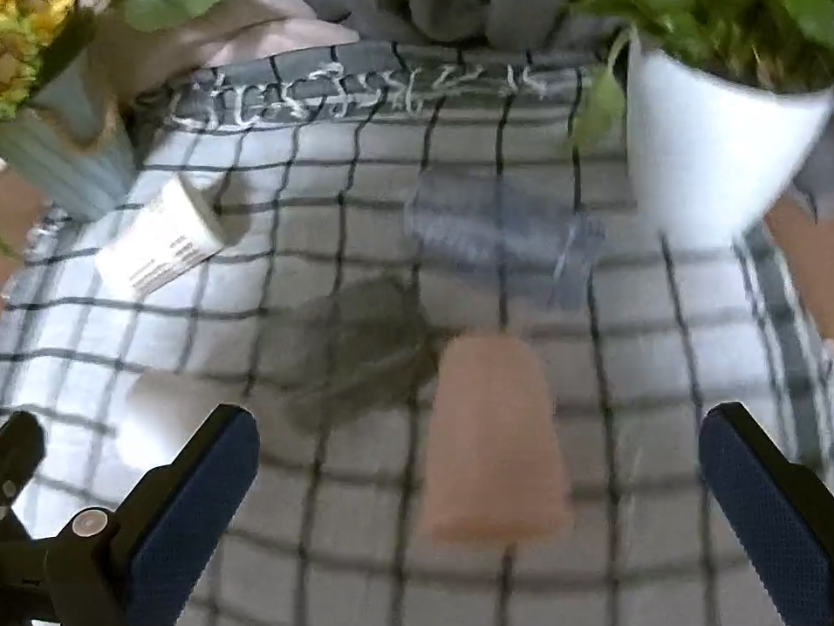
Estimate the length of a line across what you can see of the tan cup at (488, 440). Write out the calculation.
Physical span ≈ 6.6 cm
Endpoints: (426, 435), (559, 446)
Span in the image = √((559 - 426)² + (446 - 435)²) = 133 px
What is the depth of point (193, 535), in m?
0.076
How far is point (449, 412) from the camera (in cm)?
26.1
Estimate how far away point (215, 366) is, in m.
0.341
